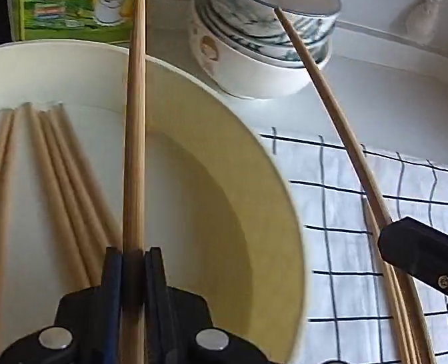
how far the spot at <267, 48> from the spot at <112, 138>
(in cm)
~13.9 cm

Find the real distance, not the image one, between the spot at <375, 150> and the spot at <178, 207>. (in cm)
~21.1 cm

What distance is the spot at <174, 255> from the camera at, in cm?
~26.4 cm

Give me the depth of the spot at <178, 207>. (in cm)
~28.3 cm

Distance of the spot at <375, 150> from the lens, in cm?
~38.1 cm

